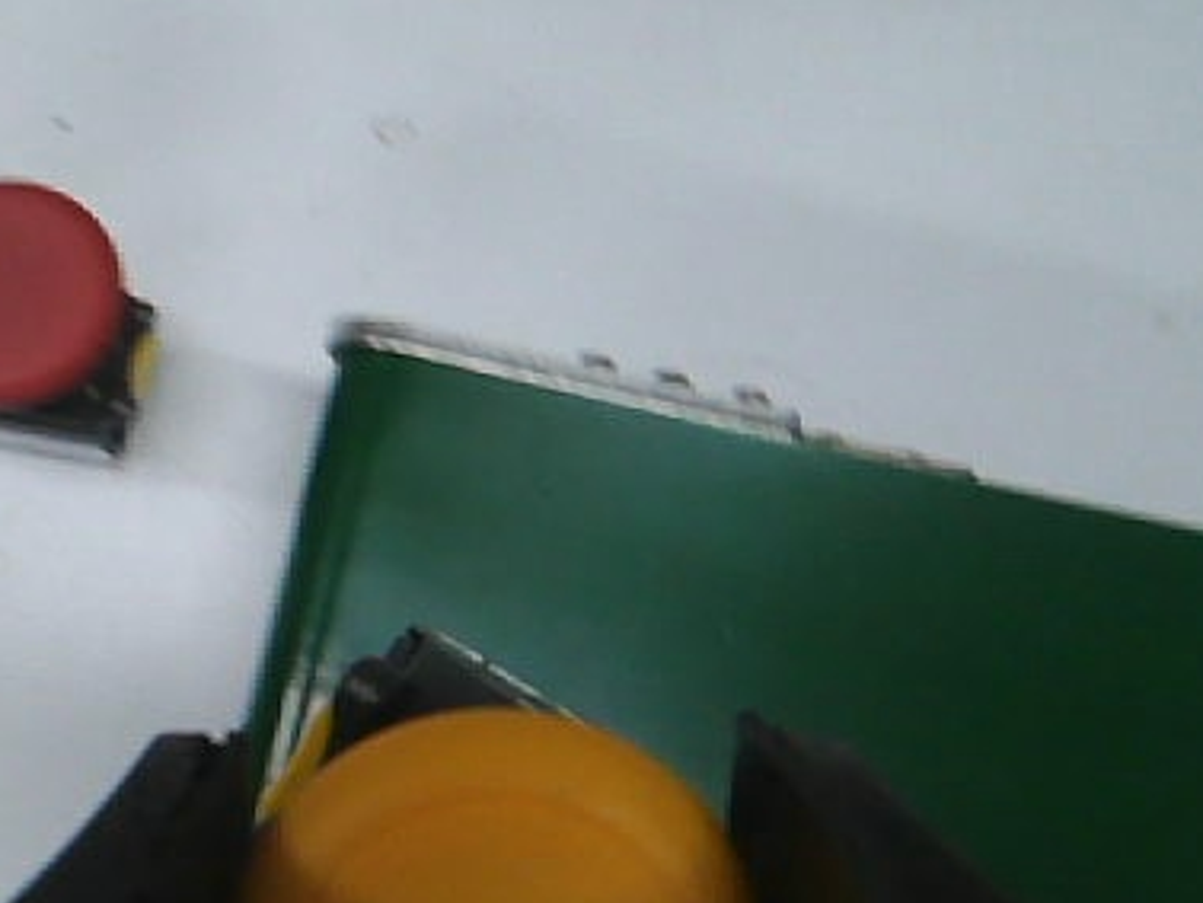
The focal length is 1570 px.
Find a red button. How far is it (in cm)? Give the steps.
Location: (4, 304)
Opposite edges: (1, 183), (1, 406)
Apparent size = 406 - 183 = 223 px
Real size ≈ 3.7 cm
Depth = focal length × real size / apparent size = 1570 × 3.7 / 223 = 26.0 cm
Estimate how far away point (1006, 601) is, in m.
0.272
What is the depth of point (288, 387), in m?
0.331
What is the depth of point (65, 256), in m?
0.254
